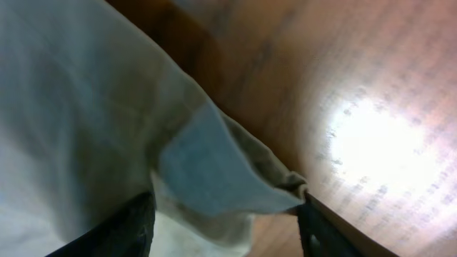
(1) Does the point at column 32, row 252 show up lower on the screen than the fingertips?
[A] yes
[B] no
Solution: [A]
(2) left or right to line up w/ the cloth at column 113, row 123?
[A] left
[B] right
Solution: [A]
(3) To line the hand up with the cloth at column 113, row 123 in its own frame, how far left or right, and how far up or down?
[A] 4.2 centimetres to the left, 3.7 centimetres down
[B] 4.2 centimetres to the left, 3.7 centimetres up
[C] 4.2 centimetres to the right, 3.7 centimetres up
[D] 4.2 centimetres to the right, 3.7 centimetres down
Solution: [B]
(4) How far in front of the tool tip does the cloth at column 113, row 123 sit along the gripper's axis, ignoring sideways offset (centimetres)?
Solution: 0.7 centimetres
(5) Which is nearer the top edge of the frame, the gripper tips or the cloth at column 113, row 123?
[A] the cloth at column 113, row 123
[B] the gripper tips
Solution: [A]
